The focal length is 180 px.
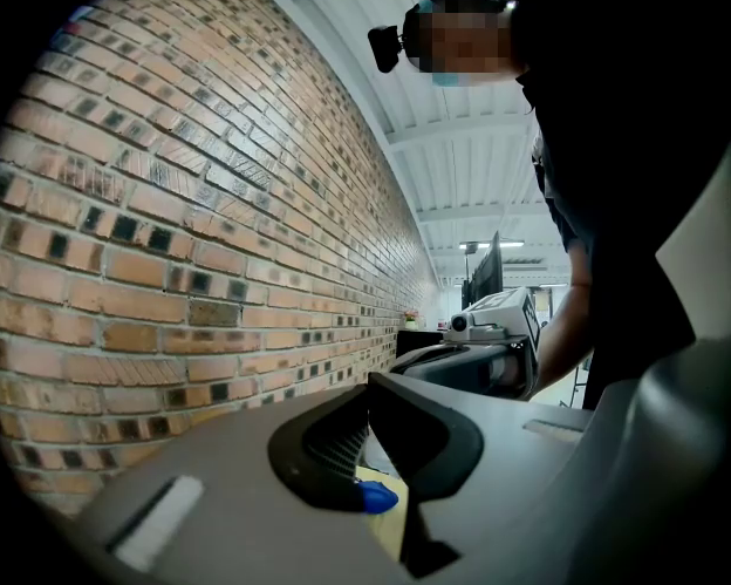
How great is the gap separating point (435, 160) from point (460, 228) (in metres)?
1.610

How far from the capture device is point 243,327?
1.259 ft

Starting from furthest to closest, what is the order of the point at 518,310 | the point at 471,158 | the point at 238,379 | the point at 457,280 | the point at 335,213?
the point at 457,280 > the point at 471,158 > the point at 335,213 > the point at 238,379 > the point at 518,310

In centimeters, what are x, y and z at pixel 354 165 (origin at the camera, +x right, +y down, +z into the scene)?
(-6.2, -67.2, 81.8)

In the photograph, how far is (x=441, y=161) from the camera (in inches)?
60.02

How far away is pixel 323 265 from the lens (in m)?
0.658

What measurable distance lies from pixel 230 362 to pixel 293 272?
12.13 inches

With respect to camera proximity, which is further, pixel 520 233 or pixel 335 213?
pixel 520 233

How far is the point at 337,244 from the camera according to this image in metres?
0.733

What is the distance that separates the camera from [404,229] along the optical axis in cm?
171.1

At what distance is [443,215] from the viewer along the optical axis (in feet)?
8.046

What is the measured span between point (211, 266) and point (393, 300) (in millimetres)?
1245

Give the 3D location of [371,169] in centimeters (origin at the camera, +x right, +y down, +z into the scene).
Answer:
(3.9, -80.2, 101.1)

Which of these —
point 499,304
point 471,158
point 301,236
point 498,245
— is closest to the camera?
point 499,304

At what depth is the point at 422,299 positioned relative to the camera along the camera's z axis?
2710 millimetres

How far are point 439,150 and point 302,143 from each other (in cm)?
157.8

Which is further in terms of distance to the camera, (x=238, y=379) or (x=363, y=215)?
(x=363, y=215)

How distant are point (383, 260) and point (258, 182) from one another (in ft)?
3.013

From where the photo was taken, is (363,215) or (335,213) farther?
(363,215)

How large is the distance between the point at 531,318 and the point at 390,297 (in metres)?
1.225

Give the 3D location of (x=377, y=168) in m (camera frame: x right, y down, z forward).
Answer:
(0.084, -0.882, 1.098)

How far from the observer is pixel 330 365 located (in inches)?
27.65

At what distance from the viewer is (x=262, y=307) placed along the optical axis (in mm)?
437
